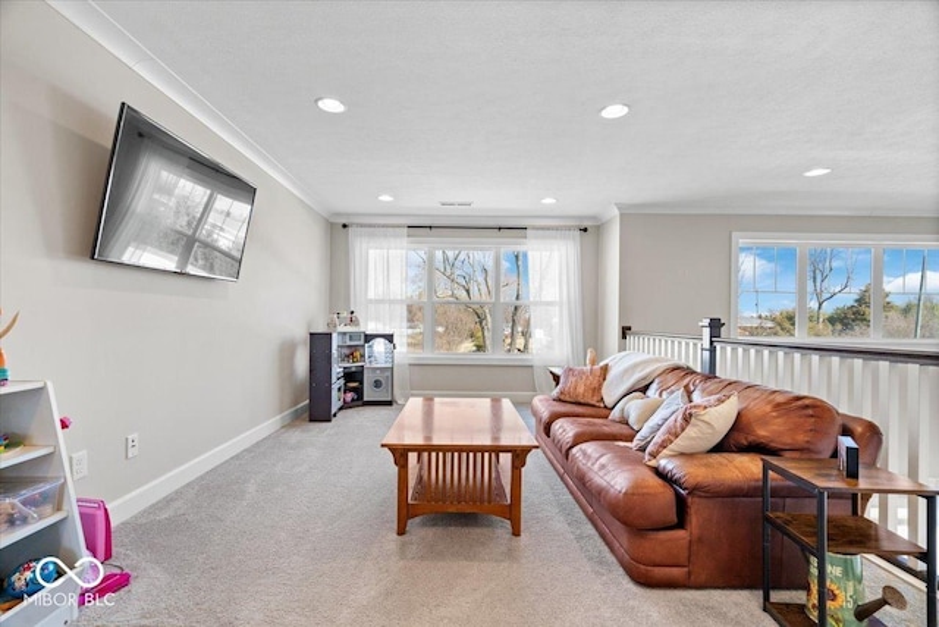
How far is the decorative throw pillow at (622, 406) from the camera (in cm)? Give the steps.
Edge pixels: (636, 391), (614, 421)
True size ≈ 26.8 cm
Apparent size = √((636 - 614)² + (421 - 391)²) = 37 px
Focal length ≈ 440 px
Depth = focal length · true size / apparent size = 440 · 26.8 / 37 = 318.7 cm
